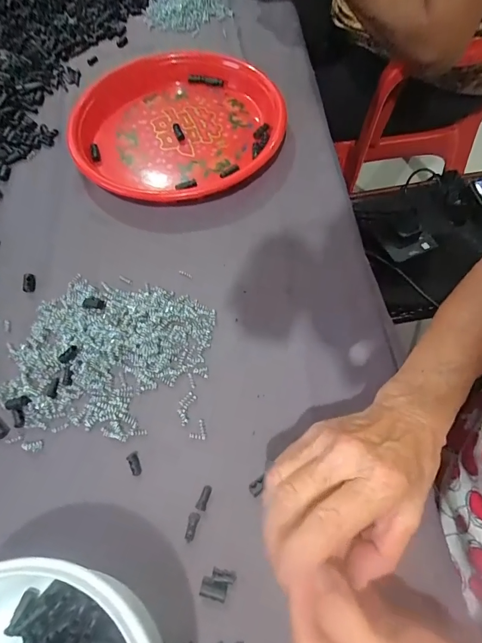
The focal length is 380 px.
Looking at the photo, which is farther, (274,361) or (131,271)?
(131,271)

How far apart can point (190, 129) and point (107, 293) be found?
0.791 feet

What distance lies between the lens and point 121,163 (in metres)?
0.46

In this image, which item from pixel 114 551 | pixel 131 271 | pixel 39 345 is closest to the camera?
pixel 114 551

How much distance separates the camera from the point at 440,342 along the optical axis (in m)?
0.29

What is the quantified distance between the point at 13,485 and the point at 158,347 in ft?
0.51

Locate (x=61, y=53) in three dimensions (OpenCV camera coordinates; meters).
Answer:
(-0.256, -0.383, 0.546)

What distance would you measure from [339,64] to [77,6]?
1.442 feet

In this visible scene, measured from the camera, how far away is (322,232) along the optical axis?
417 millimetres

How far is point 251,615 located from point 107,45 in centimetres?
69.8

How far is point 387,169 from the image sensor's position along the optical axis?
102.8 cm

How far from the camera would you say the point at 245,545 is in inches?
11.01

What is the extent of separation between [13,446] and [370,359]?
311 millimetres

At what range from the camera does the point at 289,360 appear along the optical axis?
34.3cm

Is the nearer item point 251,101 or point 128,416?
point 128,416

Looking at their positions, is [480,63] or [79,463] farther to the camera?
[480,63]

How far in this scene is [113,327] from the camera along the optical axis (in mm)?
355

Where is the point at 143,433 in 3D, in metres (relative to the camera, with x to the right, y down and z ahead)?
(-0.081, 0.093, 0.318)

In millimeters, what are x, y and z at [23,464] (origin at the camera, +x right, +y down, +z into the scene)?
(-175, 115, 309)

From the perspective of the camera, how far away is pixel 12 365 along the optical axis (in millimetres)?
346

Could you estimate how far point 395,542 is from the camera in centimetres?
22.3

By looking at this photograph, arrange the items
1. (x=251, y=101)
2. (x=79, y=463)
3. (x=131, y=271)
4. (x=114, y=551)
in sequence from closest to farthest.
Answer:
(x=114, y=551), (x=79, y=463), (x=131, y=271), (x=251, y=101)

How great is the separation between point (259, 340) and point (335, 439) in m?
0.14
